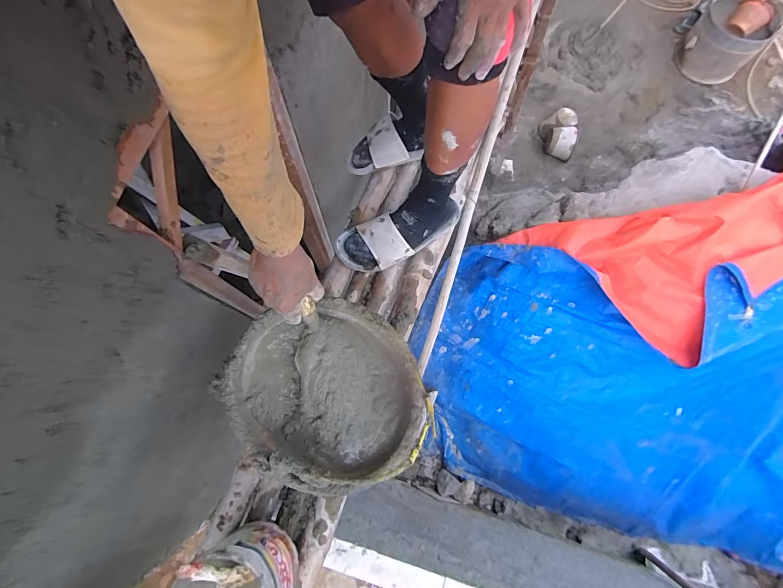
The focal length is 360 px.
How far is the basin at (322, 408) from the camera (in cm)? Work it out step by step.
Endpoints: (215, 393), (430, 393)
Real size ≈ 30.1 cm
Size in the image = 430 − 215 = 215 px
Depth = focal length × real size ÷ size in the image = 360 × 30.1 ÷ 215 = 50.4 cm
